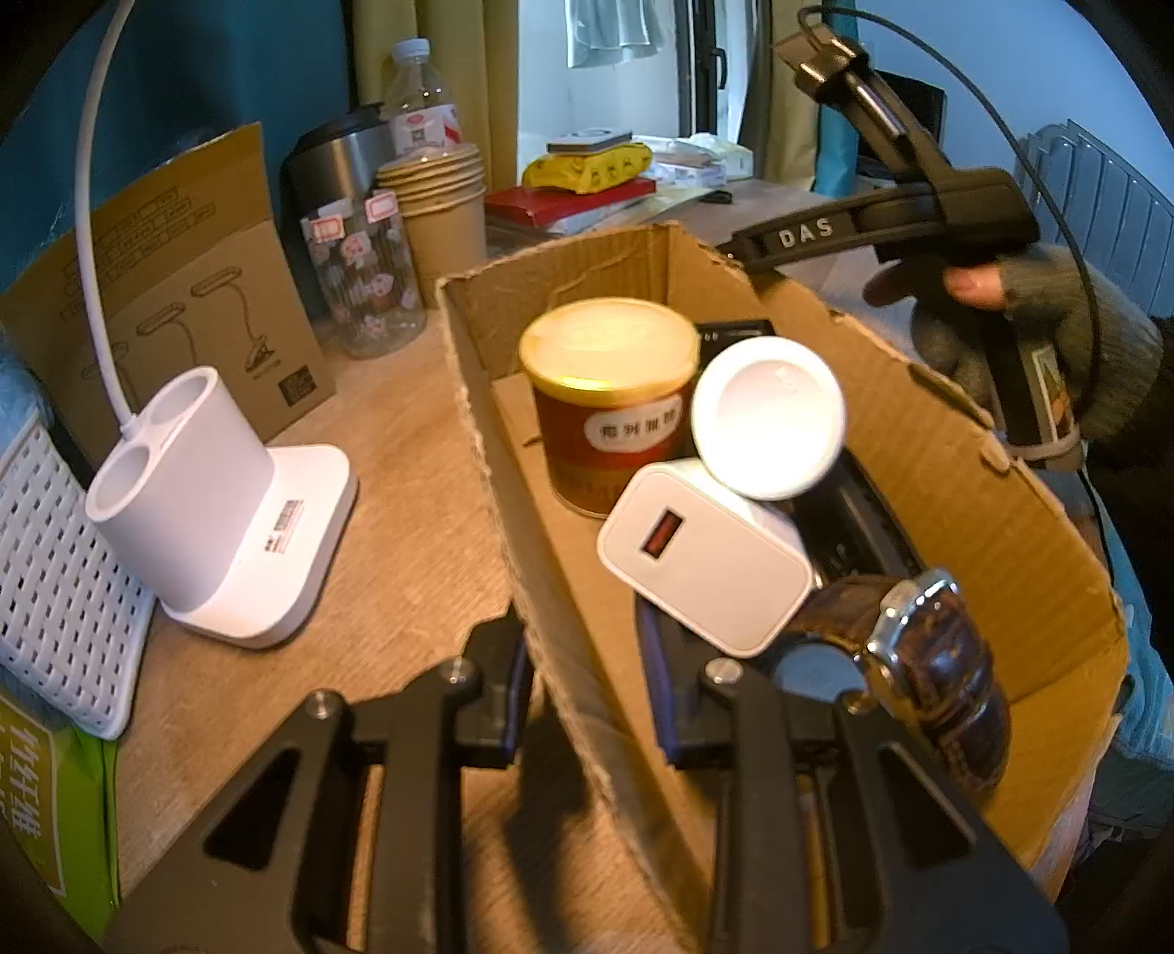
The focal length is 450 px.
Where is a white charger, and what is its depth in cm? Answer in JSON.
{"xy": [715, 558], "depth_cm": 9.3}
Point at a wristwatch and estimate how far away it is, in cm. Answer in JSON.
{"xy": [915, 643], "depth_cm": 5.8}
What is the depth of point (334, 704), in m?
0.06
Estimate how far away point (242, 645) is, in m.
0.13
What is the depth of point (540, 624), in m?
0.08
